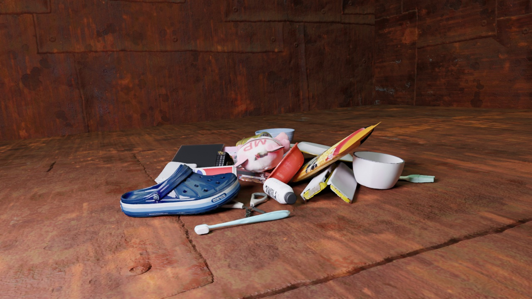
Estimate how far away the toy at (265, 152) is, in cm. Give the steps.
Edges: (236, 160), (289, 147)
True size ≈ 14.4 cm
Apparent size = √((289 − 236)² + (160 − 147)²) = 55 px
Focal length ≈ 380 px
Depth = focal length × true size ÷ apparent size = 380 × 14.4 ÷ 55 = 99.5 cm
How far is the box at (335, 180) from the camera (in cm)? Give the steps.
Edges: (301, 193), (354, 192)
True size ≈ 12.2 cm
Apparent size = √((354 − 301)² + (193 − 192)²) = 53 px
Depth = focal length × true size ÷ apparent size = 380 × 12.2 ÷ 53 = 87.5 cm
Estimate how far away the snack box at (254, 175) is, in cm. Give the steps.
Edges: (236, 170), (271, 172)
True size ≈ 9.4 cm
Apparent size = √((271 − 236)² + (172 − 170)²) = 35 px
Depth = focal length × true size ÷ apparent size = 380 × 9.4 ÷ 35 = 102.1 cm
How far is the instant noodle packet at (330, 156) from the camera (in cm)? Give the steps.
Edges: (291, 180), (379, 122)
True size ≈ 25.3 cm
Apparent size = √((379 − 291)² + (180 − 122)²) = 105 px
Depth = focal length × true size ÷ apparent size = 380 × 25.3 ÷ 105 = 91.6 cm
